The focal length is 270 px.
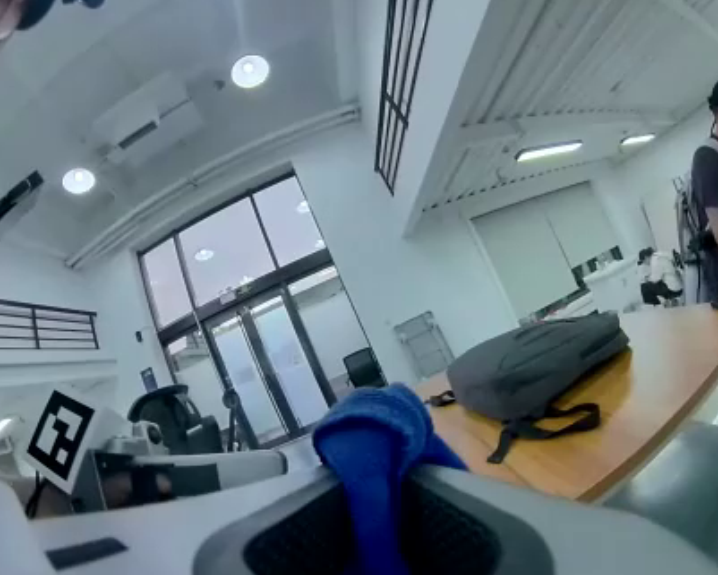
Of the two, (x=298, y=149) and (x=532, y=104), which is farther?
(x=298, y=149)

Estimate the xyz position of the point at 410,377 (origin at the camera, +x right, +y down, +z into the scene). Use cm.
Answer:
(80.8, 138.3, 398.2)

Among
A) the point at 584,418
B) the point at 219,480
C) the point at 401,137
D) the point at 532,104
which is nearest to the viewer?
the point at 219,480

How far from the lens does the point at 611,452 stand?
24.3cm

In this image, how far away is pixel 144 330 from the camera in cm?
421.1

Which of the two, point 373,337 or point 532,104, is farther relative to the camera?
point 373,337

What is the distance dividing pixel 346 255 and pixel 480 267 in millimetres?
2260

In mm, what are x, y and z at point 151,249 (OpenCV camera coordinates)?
(-4271, -893, 4904)

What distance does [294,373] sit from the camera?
4.38m

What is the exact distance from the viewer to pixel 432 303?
421.4 cm

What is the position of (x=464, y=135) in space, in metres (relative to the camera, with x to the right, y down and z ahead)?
(1.059, -1.600, 2.554)

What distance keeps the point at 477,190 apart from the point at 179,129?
16.767 ft

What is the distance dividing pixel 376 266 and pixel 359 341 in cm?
128.4

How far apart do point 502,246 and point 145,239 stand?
672.1 centimetres

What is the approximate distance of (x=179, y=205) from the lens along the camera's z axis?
4608mm

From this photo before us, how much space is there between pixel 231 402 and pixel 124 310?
4162 mm

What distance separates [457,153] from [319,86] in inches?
110.70

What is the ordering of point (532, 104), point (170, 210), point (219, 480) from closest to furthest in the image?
point (219, 480) → point (532, 104) → point (170, 210)

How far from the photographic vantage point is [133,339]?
164.58 inches

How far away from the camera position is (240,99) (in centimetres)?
383.7

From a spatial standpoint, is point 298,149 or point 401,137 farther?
point 298,149

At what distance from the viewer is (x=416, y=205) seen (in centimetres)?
350.2

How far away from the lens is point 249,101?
3934 millimetres
